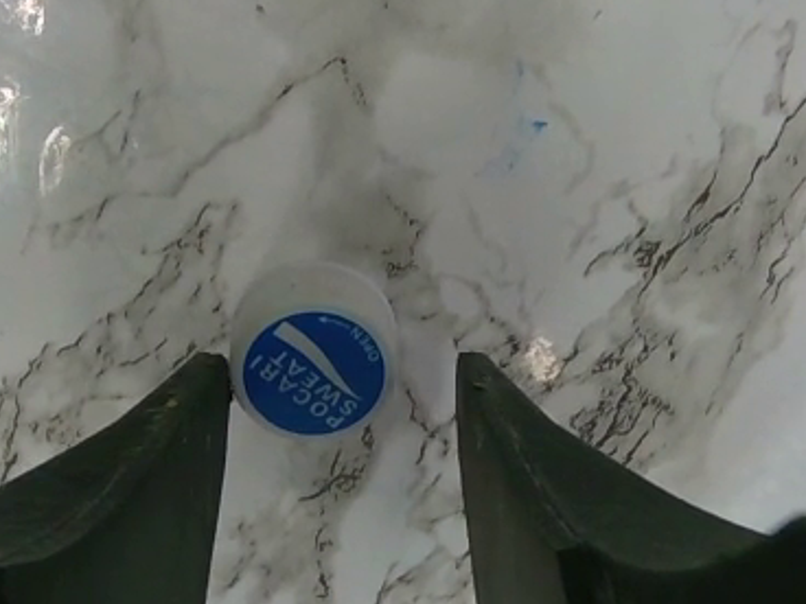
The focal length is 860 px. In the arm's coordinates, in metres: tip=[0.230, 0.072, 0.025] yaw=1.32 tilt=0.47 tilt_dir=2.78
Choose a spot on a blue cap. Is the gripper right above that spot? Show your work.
Blue cap: pixel (316, 366)
Going straight down, the gripper lands at: (338, 371)
Offset right in the image ≈ -0.005 m
Offset up in the image ≈ 0.002 m
Image right, in the arm's axes = (cos(yaw), sin(yaw)) = (cos(1.32), sin(1.32)) = (0.248, 0.969)
Image up, in the arm's axes = (-sin(yaw), cos(yaw)) = (-0.969, 0.248)
Move = offset right × image right + offset up × image up = -0.005 × (0.248, 0.969) + 0.002 × (-0.969, 0.248) = (-0.003, -0.004) m
New position = tip + move = (0.230, 0.072) + (-0.003, -0.004) = (0.227, 0.068) m
Length of the move = √((-0.003)² + (-0.004)²) = 0.005 m
Lined up (within 0.02 m)? 0.005 < 0.02, so yes
